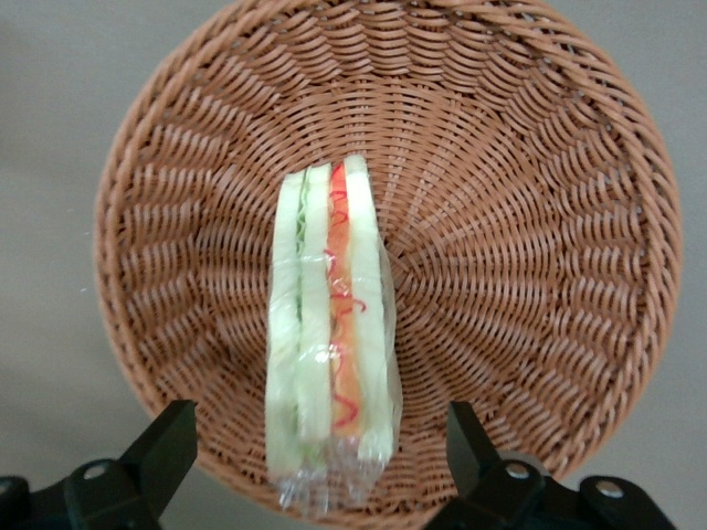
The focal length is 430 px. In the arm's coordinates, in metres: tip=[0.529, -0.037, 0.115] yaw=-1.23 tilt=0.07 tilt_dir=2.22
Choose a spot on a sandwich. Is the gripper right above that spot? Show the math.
Sandwich: at (330, 330)
Going straight down, the gripper lands at: (324, 407)
Gap right in the picture: about 0.002 m
Gap up in the picture: about 0.026 m
Picture right, in the arm's axes = (cos(yaw), sin(yaw)) = (cos(-1.23), sin(-1.23)) = (0.334, -0.942)
Picture up, in the arm's axes = (-sin(yaw), cos(yaw)) = (0.942, 0.334)
Move = gap right * picture right + gap up * picture up = 0.002 * (0.334, -0.942) + 0.026 * (0.942, 0.334) = (0.025, 0.007) m
New position = tip + move = (0.529, -0.037) + (0.025, 0.007) = (0.554, -0.030) m
Distance to move = sqrt(0.025^2 + 0.007^2) = 0.026 m
Lined up (within 0.02 m)? 0.026 >= 0.02, so no
